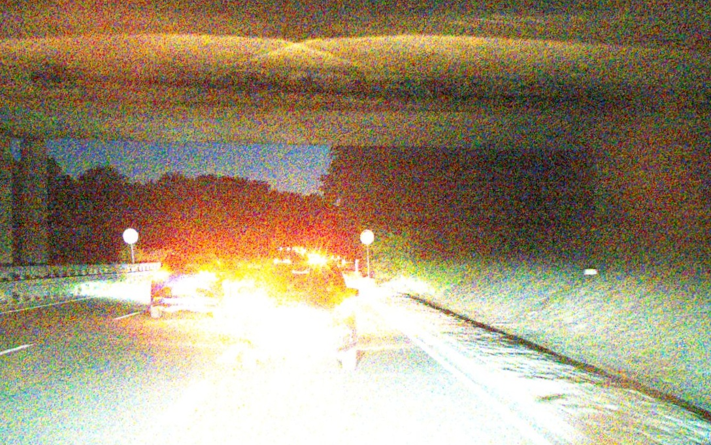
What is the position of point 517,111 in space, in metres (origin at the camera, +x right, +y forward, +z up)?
(4.71, 30.93, 3.07)

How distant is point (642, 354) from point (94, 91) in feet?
49.0

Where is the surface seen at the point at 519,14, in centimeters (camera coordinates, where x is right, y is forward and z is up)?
(277, 1812, 336)

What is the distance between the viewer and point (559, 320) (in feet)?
86.0

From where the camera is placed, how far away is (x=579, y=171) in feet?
203

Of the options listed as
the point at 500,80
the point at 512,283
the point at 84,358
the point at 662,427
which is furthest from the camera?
the point at 512,283

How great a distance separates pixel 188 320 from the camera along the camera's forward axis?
88.3 feet

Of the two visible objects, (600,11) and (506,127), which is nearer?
(600,11)

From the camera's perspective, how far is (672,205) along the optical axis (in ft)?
113

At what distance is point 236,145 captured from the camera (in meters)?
45.1

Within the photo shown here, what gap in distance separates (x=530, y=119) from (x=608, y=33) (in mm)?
12059

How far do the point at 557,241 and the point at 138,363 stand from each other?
30625mm

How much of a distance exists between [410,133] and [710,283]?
60.2 feet

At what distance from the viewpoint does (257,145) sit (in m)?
45.4

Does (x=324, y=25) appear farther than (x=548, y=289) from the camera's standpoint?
No

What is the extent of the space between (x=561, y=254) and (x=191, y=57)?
19.7 meters

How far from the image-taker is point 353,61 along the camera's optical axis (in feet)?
77.8

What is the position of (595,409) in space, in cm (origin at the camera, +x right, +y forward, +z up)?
(237, 1043, -176)

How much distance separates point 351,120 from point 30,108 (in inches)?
378

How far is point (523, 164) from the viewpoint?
58025mm

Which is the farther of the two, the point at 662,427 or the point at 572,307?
the point at 572,307

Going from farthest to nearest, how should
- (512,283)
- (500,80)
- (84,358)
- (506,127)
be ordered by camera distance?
(512,283) > (506,127) > (500,80) > (84,358)

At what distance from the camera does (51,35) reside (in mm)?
19827
